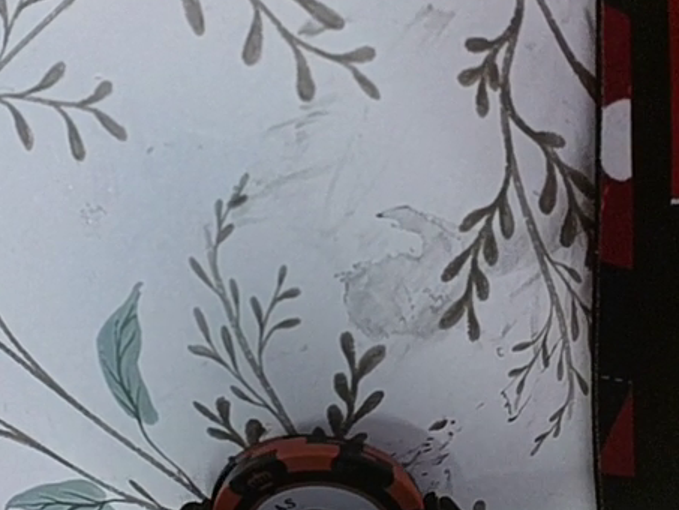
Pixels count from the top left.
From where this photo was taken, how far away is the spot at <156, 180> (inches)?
3.2

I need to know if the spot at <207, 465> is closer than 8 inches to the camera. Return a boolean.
true

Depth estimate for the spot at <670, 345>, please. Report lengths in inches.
3.4

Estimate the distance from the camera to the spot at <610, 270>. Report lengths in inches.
3.3

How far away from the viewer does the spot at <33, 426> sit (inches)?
3.7

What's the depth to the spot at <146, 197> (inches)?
3.3

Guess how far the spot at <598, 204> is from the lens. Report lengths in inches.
3.2

